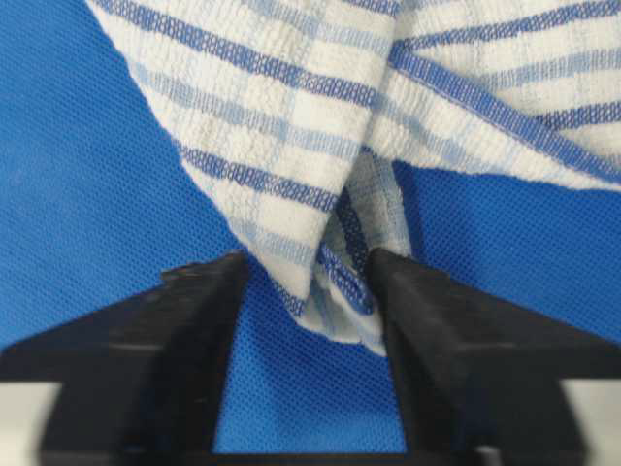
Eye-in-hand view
Q1. Pixel <259, 195> closer than pixel <571, 415>? Answer yes or no.
A1. No.

Q2. What's the range from the camera to pixel <356, 309>?
A2. The z-distance from the camera to pixel <356, 309> is 0.141 m.

Q3. Between pixel <336, 222> and pixel <259, 195>, what's the distance?
A3. The vector from pixel <336, 222> to pixel <259, 195> has a length of 0.023 m.

Q4. Which of these is closer to the viewer: pixel <307, 183> or pixel <322, 387>?
A4. Of pixel <307, 183> and pixel <322, 387>, the one in front from the camera's view is pixel <307, 183>.

Q5. the camera and pixel <355, 435> more than 0.4 m apart? Answer yes or no.
A5. No.

Q6. What's the distance to pixel <336, 222> from the camera position?
A6. The depth of pixel <336, 222> is 0.159 m.

